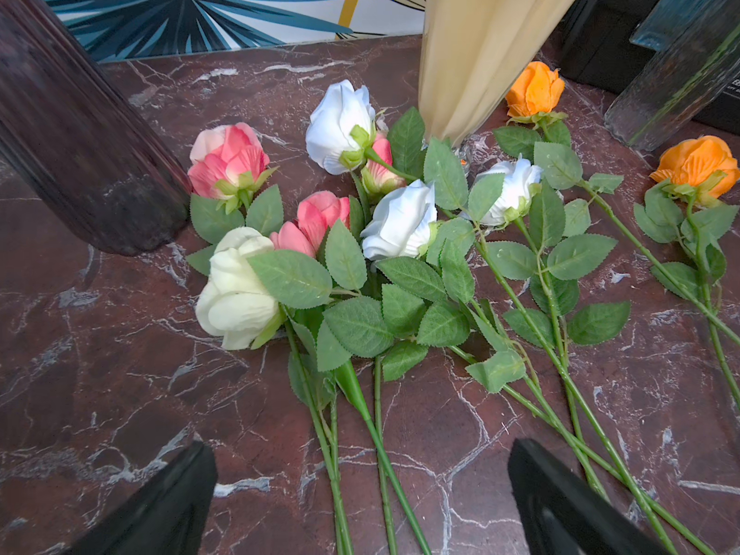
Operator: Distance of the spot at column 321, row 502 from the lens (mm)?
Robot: 229 mm
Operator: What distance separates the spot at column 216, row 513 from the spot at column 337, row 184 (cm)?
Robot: 29.1 cm
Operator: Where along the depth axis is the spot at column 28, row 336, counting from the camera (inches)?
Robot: 9.7 in
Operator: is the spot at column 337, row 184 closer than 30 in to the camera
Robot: yes
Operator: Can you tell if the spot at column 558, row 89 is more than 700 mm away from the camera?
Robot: no
